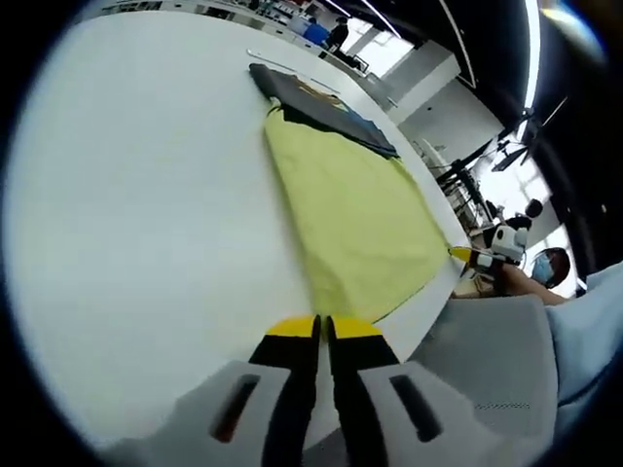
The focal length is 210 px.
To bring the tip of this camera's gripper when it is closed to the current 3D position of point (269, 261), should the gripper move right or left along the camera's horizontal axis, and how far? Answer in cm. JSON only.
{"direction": "left", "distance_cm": 3.1}

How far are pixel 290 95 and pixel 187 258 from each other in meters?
0.266

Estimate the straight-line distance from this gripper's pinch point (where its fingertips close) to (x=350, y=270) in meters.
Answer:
0.052

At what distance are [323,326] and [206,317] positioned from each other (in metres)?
0.075

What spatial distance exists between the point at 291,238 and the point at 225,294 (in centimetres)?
6.4

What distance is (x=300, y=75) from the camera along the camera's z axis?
0.398 metres

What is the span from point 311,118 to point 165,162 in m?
0.205

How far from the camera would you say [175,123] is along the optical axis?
4.98 inches

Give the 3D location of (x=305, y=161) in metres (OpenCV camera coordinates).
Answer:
(-0.017, -0.069, 0.201)

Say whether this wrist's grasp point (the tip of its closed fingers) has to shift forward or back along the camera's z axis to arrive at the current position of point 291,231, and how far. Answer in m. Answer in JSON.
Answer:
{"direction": "forward", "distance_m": 0.028}

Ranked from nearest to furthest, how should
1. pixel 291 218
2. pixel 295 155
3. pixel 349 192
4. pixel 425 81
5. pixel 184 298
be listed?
pixel 184 298
pixel 291 218
pixel 295 155
pixel 349 192
pixel 425 81

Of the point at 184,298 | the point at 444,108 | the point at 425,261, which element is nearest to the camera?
the point at 184,298

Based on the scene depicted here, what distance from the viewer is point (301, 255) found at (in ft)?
0.481

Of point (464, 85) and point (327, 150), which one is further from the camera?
point (464, 85)

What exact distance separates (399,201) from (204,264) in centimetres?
29.0

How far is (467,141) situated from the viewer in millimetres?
3508

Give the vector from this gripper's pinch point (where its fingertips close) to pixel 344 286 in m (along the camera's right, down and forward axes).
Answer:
(0.020, -0.006, 0.028)

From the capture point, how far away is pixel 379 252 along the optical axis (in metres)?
0.204

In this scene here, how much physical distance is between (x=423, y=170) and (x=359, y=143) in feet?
1.465

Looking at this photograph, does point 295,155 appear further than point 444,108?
No

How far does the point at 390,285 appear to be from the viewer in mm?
193

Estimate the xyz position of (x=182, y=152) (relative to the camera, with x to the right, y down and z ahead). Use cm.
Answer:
(-10.5, -5.7, 12.1)

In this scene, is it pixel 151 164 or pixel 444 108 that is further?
pixel 444 108

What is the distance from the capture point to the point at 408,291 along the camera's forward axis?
20.8 cm

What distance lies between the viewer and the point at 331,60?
2.077m

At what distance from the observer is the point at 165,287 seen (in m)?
0.080

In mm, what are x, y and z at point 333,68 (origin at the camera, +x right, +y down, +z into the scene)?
(61, -829, 827)
